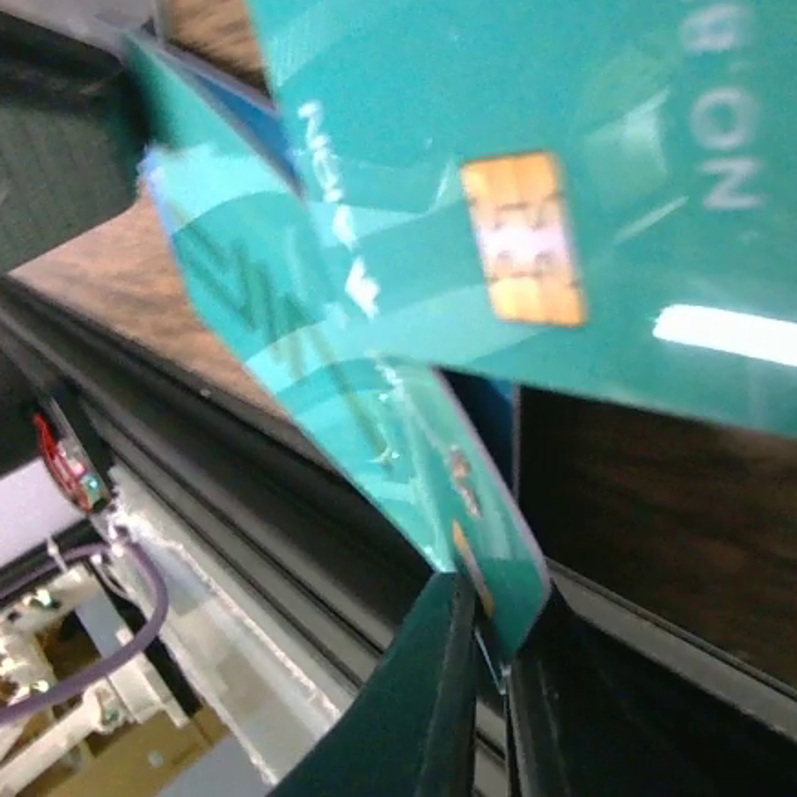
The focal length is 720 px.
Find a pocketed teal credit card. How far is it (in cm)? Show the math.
Pixel: (270, 275)
Endpoints: (132, 48), (516, 651)
Span in the image = sqrt((516 - 132)**2 + (651 - 48)**2) = 715 px
Real span ~ 8.7 cm
Depth = focal length * real span / span in the image = 720 * 8.7 / 715 = 8.8 cm
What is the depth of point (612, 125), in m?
0.037
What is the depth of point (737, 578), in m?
0.060
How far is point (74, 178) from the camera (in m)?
0.088
